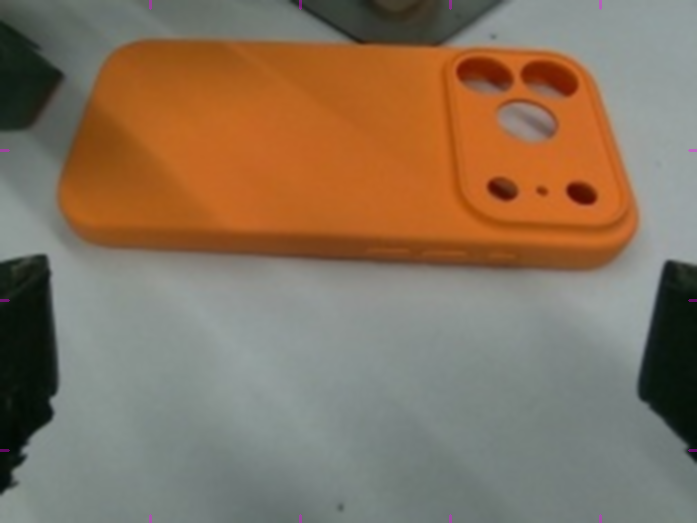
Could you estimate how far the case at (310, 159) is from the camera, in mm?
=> 163 mm
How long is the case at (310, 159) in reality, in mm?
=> 148 mm
